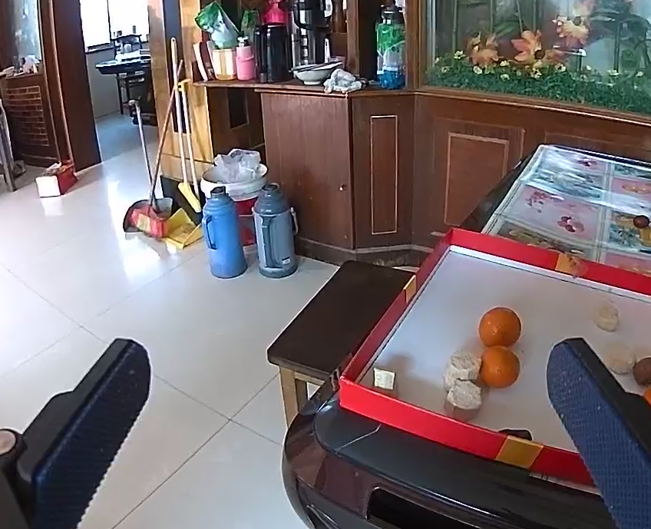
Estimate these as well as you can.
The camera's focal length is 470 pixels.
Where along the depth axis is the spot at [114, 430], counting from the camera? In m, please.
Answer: 0.09
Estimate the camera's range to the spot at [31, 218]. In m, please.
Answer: 2.56
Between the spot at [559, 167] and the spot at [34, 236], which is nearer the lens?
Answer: spot at [559, 167]
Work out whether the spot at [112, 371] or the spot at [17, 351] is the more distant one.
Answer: spot at [17, 351]
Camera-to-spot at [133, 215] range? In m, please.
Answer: 2.35
